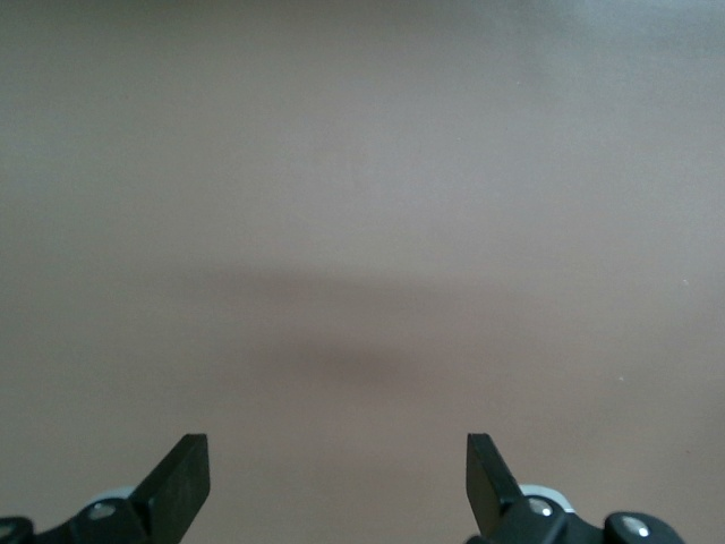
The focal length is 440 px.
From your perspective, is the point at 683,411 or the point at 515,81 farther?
the point at 683,411

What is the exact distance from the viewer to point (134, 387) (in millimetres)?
488

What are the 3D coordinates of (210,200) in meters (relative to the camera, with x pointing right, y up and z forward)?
(-0.165, 0.081, 0.464)

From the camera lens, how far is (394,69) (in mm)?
448

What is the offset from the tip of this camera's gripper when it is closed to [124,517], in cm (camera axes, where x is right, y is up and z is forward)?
(-4.7, 0.6, -6.2)

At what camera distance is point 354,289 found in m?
0.474

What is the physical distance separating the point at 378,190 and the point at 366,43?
5.88 inches

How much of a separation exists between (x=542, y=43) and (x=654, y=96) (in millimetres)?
129

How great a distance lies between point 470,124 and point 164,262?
14.01 inches

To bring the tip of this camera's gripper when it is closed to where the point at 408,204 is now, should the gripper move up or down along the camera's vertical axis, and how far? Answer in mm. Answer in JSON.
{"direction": "up", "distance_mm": 138}

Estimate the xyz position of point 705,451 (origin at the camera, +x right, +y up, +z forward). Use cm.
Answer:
(38.3, -19.7, 49.2)

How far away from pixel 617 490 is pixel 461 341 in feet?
0.831

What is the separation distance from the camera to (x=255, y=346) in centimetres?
48.2

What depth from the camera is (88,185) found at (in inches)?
18.23

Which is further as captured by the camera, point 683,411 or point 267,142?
point 683,411

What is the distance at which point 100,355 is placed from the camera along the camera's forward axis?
0.484m

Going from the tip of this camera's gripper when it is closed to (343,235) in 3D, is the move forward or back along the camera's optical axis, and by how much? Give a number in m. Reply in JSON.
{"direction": "forward", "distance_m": 0.303}

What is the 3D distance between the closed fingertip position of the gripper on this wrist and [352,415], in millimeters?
339

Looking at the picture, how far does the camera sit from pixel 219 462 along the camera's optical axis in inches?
19.60

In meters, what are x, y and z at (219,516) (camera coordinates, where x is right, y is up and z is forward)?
(-0.170, -0.278, 0.505)

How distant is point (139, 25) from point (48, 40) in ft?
0.313

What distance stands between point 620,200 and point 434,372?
270 millimetres

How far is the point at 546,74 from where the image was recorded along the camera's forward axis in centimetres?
44.8

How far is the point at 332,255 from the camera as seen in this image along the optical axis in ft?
1.542
